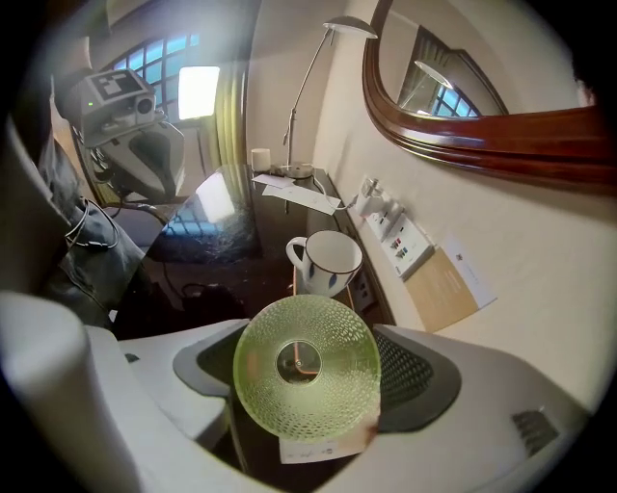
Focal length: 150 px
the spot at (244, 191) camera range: 47.1 cm
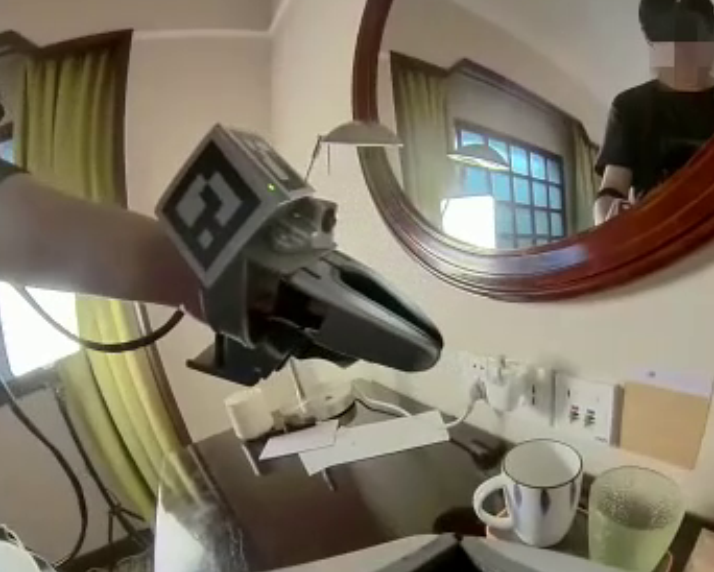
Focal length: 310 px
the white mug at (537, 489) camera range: 18.9 cm
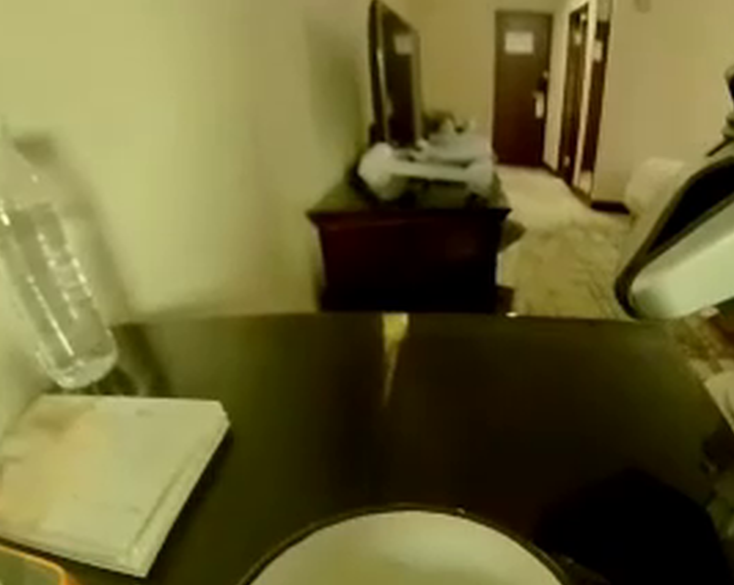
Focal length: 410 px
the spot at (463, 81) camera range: 379.0 cm
